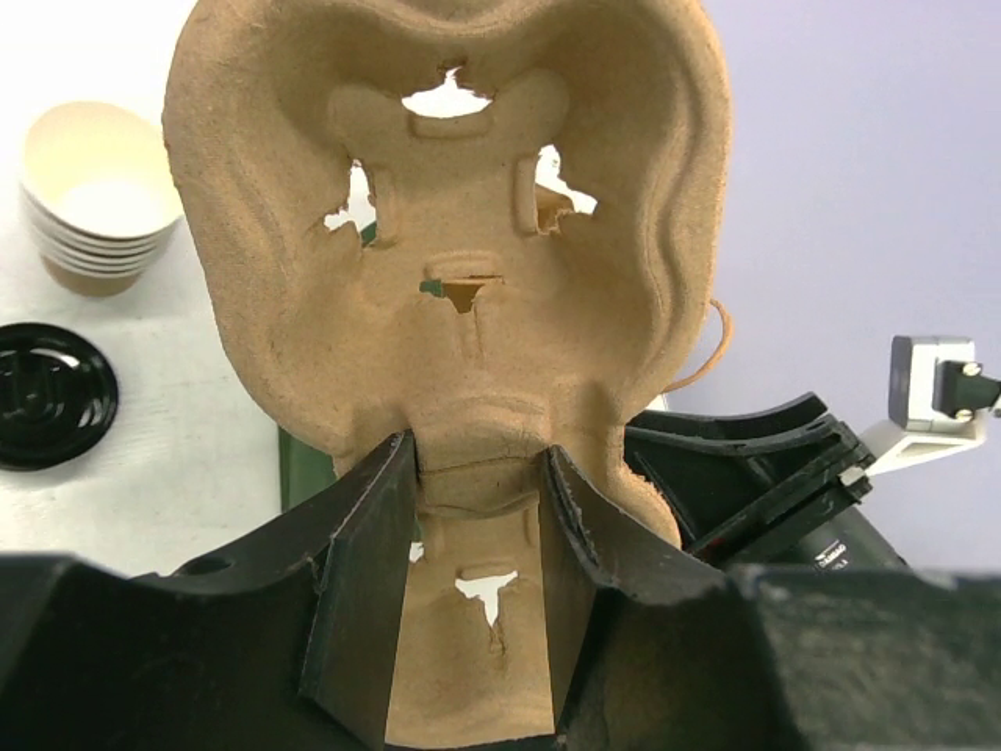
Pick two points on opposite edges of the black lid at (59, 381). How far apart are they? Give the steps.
True size ≈ 8.6 cm
Opposite edges: (59, 327), (59, 463)
Apparent size = 463 - 327 = 136 px
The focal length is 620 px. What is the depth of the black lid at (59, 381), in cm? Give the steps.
Depth = focal length * true size / apparent size = 620 * 8.6 / 136 = 39.2 cm
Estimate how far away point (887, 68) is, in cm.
65.4
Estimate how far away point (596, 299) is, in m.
0.147
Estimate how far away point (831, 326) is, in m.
0.733
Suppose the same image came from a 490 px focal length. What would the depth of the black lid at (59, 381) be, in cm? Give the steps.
Depth = focal length * true size / apparent size = 490 * 8.6 / 136 = 31.0 cm
